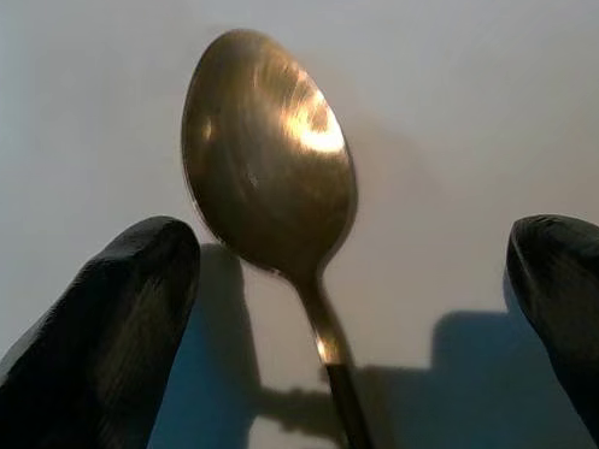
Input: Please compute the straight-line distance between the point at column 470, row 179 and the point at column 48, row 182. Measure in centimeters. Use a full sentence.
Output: distance from the point at column 470, row 179 to the point at column 48, row 182 is roughly 10.6 centimeters
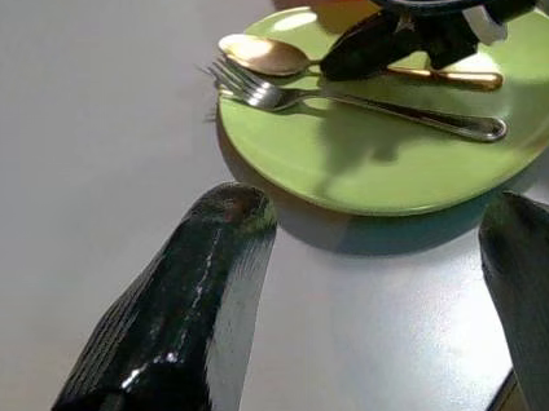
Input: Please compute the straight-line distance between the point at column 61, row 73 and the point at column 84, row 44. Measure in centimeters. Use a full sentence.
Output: distance from the point at column 61, row 73 to the point at column 84, row 44 is roughly 4.0 centimeters
